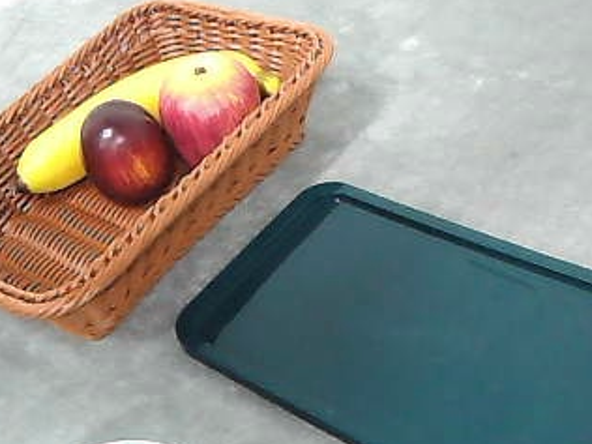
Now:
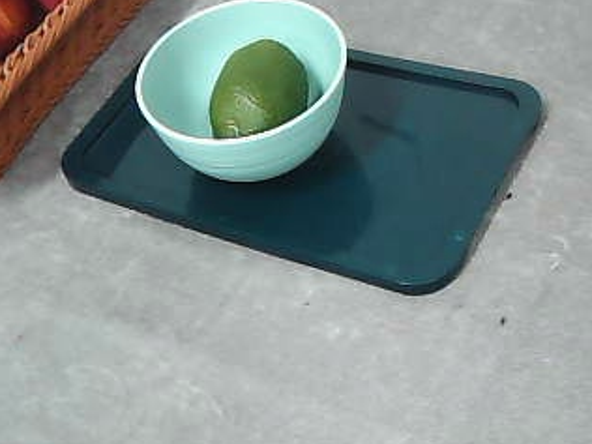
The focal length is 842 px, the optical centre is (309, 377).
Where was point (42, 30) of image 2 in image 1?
[175, 193]
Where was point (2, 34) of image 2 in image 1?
[139, 184]
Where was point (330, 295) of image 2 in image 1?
out of view
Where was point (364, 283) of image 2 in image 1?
out of view
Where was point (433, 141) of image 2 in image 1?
[571, 355]
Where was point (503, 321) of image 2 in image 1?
out of view
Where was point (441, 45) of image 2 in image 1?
[590, 242]
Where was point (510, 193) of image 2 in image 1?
out of view
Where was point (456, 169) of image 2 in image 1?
out of view
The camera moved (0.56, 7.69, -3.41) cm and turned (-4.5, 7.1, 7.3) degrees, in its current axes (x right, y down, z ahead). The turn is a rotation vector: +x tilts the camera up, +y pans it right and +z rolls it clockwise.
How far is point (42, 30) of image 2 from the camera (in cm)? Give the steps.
In image 1: (175, 193)
Lens distortion: small
With the camera's turn undone = (175, 193) rotated by (4.5, -7.1, -7.3) degrees = (34, 142)
Disparity in y = 142 - 30 = 112 px
Pixels from centre = 142 - 377 = -235 px
Depth = (focal length * move down - pixels from centre * move ahead) / disparity = (842 * 7.69 - (-235) * (-3.41)) / 112 = (6474.98 - 801.35) / 112 = 5673.63 / 112 = 50.7 cm
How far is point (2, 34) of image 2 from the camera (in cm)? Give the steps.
In image 1: (139, 184)
Lens distortion: small
With the camera's turn undone = (139, 184) rotated by (4.5, -7.1, -7.3) degrees = (-7, 136)
Disparity in y = 136 - 34 = 102 px
Pixels from centre = 136 - 377 = -241 px
Depth = (focal length * move down - pixels from centre * move ahead) / disparity = (842 * 7.69 - (-241) * (-3.41)) / 102 = (6474.98 - 821.81) / 102 = 5653.17 / 102 = 55.4 cm
